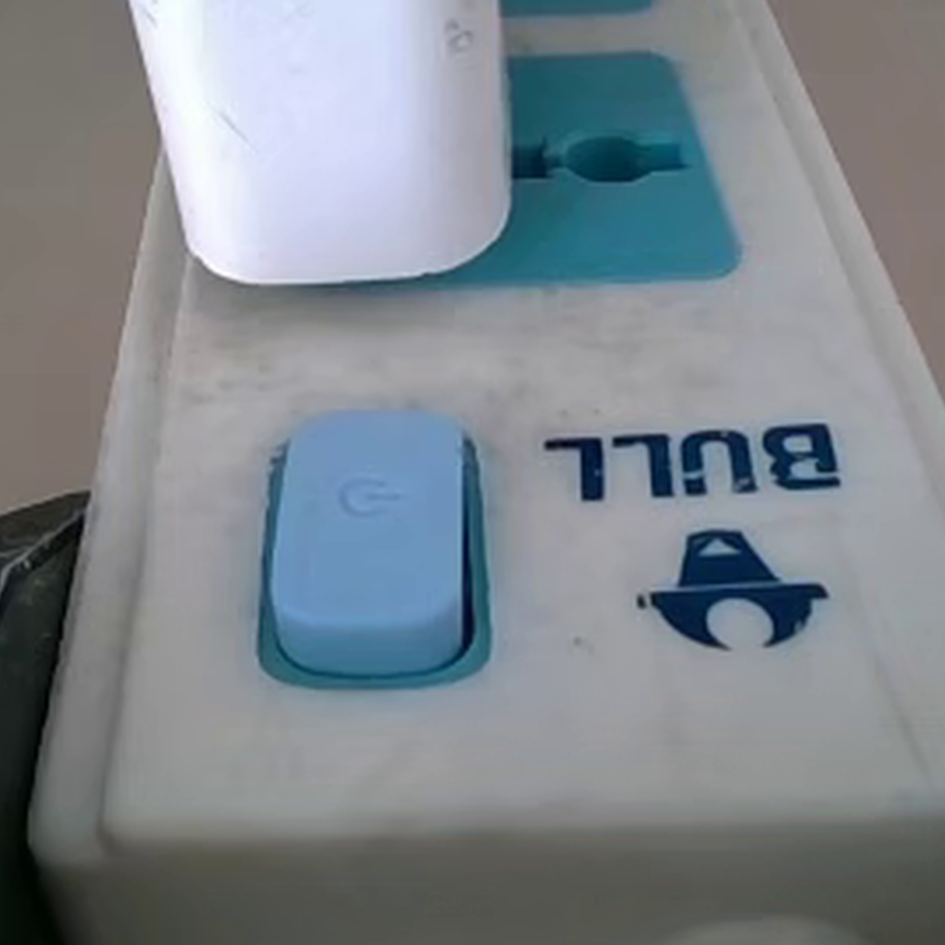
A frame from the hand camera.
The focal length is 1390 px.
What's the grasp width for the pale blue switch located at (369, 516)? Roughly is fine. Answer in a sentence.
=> The true width of the pale blue switch located at (369, 516) is 0.01 metres.
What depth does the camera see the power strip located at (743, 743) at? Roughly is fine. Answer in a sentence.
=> The distance from the camera to the power strip located at (743, 743) comes out to 0.07 metres.
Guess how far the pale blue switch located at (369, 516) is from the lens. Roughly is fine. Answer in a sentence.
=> The distance between the lens and the pale blue switch located at (369, 516) is 0.08 metres.
